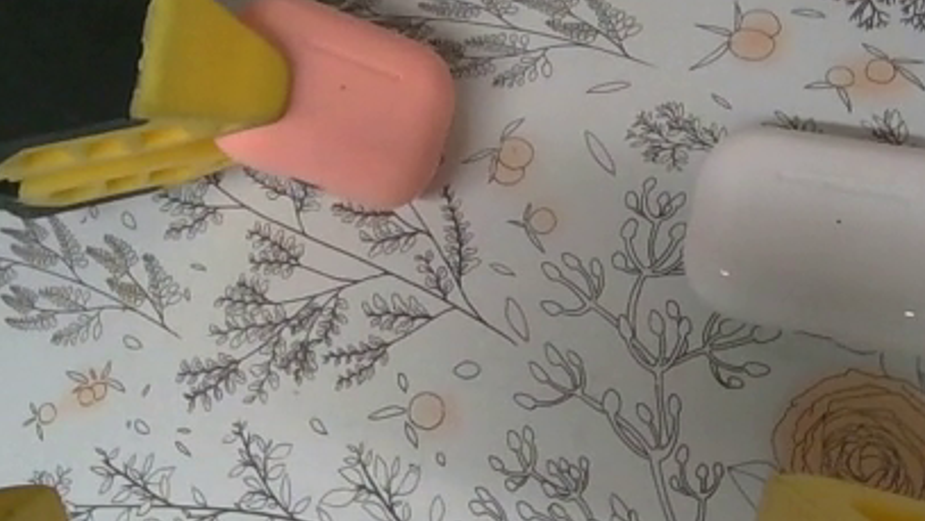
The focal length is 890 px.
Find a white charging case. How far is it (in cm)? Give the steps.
Position in the image: (839, 235)
Edges: (819, 336), (860, 131)
Size in pixels = sqrt((860 - 819)^2 + (336 - 131)^2) = 209 px
Real size ≈ 4.7 cm
Depth = focal length * real size / size in pixels = 890 * 4.7 / 209 = 20.0 cm
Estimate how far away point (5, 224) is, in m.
0.274
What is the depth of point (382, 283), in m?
0.231
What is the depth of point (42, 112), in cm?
17.4
